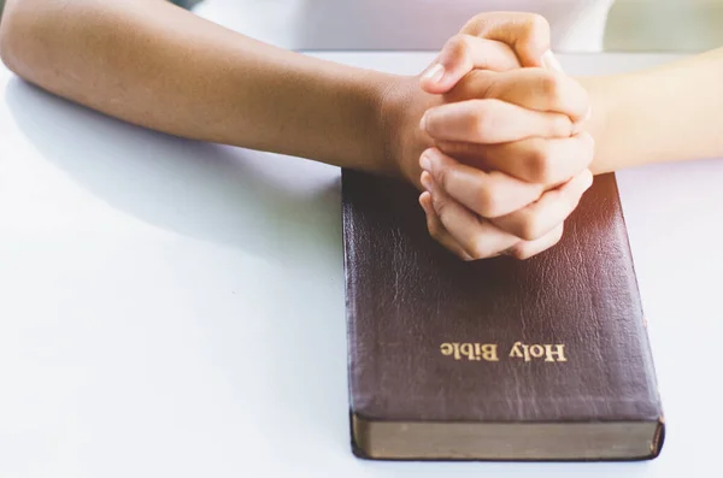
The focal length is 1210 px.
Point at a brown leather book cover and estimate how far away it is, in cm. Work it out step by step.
Pixel: (494, 338)
Opposite edges: (347, 295), (656, 389)
Span in the image = sqrt((656 - 347)**2 + (389 - 295)**2) = 323 px
True span ~ 14.8 cm
Distance = focal length * true span / span in the image = 1210 * 14.8 / 323 = 55.4 cm
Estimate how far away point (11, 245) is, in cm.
62.3
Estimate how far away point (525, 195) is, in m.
0.567
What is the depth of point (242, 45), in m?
0.660
